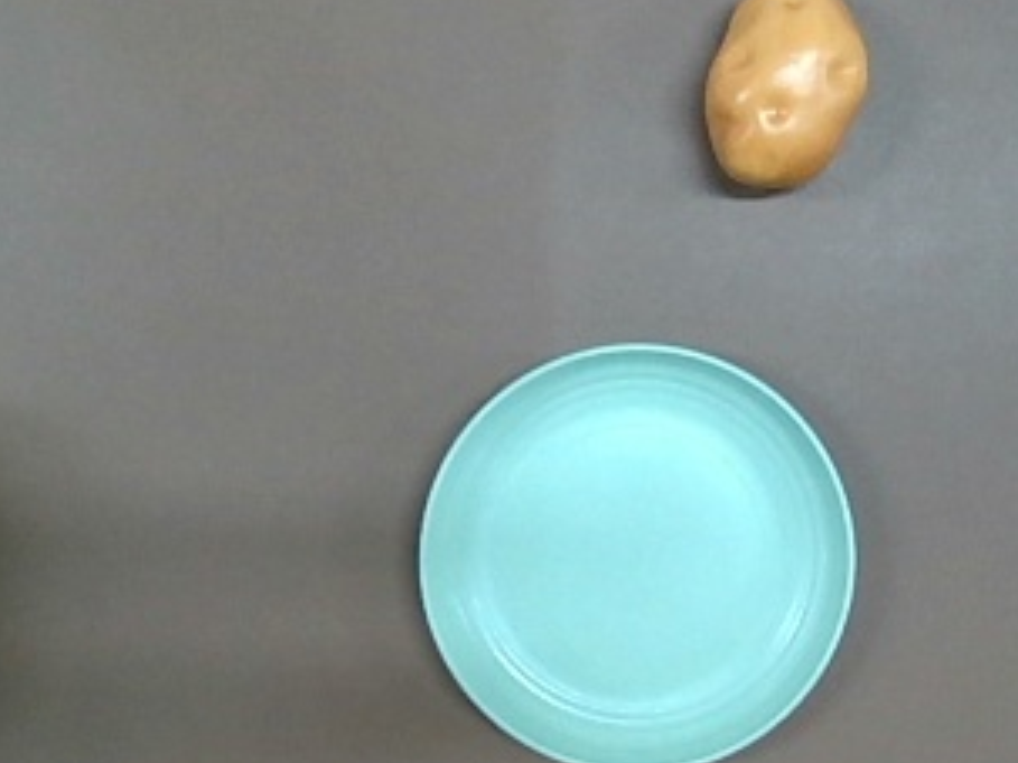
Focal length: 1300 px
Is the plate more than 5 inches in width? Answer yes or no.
Yes.
